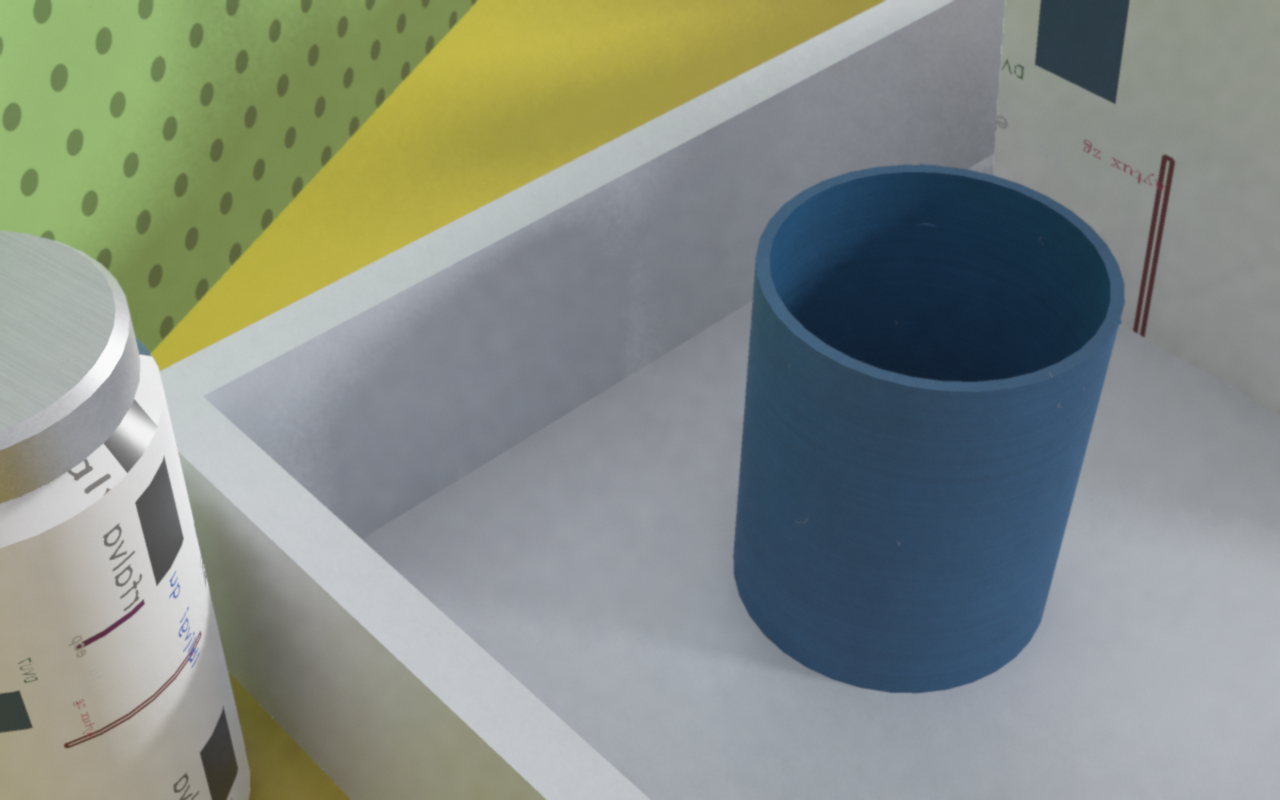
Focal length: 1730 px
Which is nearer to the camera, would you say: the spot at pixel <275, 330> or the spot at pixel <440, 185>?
spot at pixel <275, 330>
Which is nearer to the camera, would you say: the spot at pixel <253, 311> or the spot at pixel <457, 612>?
spot at pixel <457, 612>
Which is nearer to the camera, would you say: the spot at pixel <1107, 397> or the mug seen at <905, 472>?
mug seen at <905, 472>
